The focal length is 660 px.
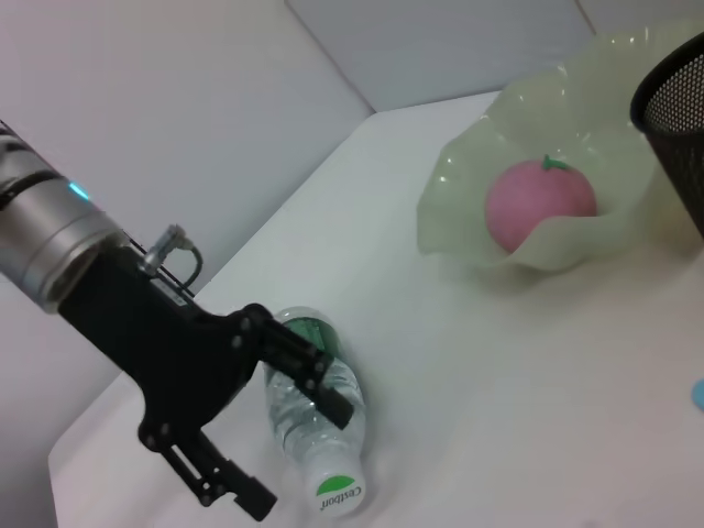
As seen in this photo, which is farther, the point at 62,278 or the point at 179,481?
the point at 179,481

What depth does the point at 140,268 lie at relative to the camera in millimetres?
323

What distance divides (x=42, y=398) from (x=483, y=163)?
623 mm

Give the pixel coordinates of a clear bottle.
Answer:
(315, 425)

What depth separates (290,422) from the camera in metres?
0.387

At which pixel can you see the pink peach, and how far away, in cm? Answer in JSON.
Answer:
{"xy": [541, 205], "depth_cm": 39.0}

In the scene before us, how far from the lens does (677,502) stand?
263 mm

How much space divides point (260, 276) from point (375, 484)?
400 mm

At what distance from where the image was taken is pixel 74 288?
0.325 metres

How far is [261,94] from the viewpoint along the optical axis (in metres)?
0.859

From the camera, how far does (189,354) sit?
0.314m

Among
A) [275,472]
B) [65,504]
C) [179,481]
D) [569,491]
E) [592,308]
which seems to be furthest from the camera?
[65,504]

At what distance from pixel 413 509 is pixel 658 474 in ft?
0.416

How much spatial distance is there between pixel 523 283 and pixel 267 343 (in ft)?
0.608

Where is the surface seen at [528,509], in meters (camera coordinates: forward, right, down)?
(0.305, 0.077, 0.111)

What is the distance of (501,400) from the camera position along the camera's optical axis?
0.365m

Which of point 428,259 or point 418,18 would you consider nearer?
point 428,259

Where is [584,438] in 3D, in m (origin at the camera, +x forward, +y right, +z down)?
(0.313, 0.105, 0.081)

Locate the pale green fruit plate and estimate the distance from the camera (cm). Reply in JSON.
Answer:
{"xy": [463, 182], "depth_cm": 49.4}

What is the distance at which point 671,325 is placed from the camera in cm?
32.9
